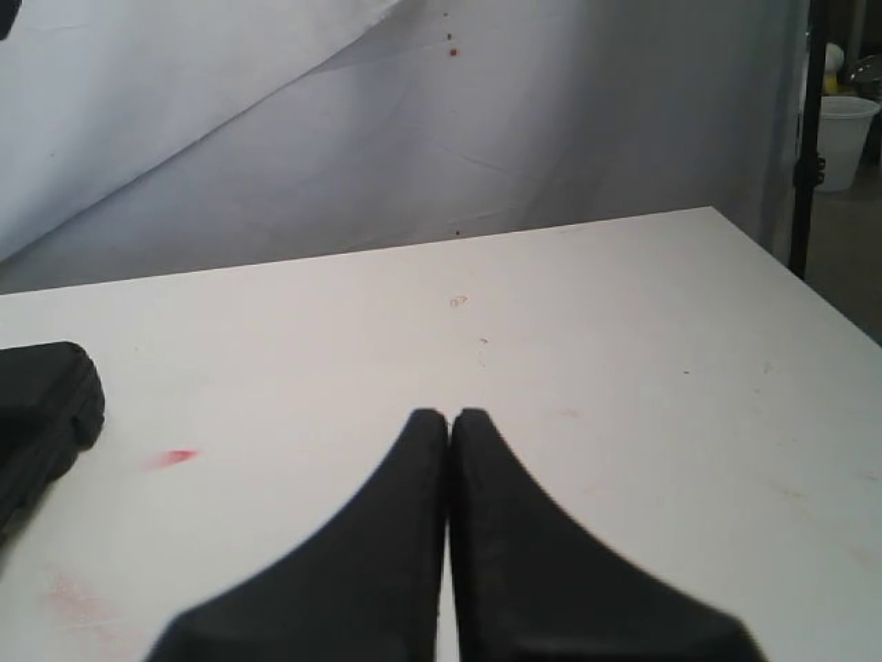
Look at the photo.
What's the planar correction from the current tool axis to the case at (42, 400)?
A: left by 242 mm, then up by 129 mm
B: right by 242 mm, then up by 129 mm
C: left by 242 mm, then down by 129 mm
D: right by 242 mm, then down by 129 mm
C
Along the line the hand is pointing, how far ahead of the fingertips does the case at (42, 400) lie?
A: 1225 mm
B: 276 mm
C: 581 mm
B
